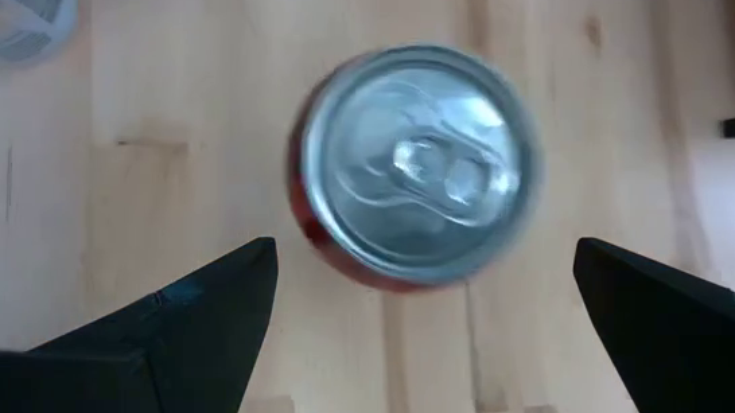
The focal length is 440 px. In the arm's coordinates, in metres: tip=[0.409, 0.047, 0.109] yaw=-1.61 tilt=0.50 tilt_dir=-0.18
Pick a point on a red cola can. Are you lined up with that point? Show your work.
Red cola can: pixel (415, 158)
Where the gripper would land: (437, 259)
Gap right in the picture ≈ -0.007 m
Gap up in the picture ≈ 0.023 m
Picture right, in the arm's axes = (cos(yaw), sin(yaw)) = (cos(-1.61), sin(-1.61)) = (-0.039, -0.999)
Picture up, in the arm's axes = (-sin(yaw), cos(yaw)) = (0.999, -0.039)
Move = gap right × picture right + gap up × picture up = -0.007 × (-0.039, -0.999) + 0.023 × (0.999, -0.039) = (0.023, 0.006) m
Target = tip + move = (0.409, 0.047) + (0.023, 0.006) = (0.432, 0.053) m
Distance to move = √(0.023² + 0.006²) = 0.024 m
Lined up (within 0.02 m)? 0.024 ≥ 0.02, so no
